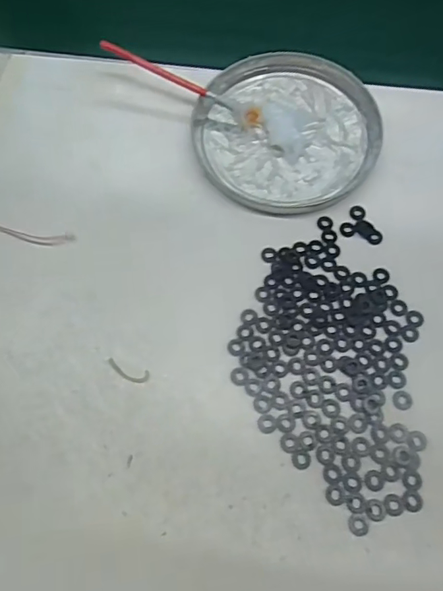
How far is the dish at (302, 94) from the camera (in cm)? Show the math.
Edge pixels: (190, 132), (383, 132)
True size: about 13.6 cm
Apparent size = 383 - 190 = 193 px
Focal length: about 480 px
Distance from the camera = focal length * true size / apparent size = 480 * 13.6 / 193 = 33.8 cm
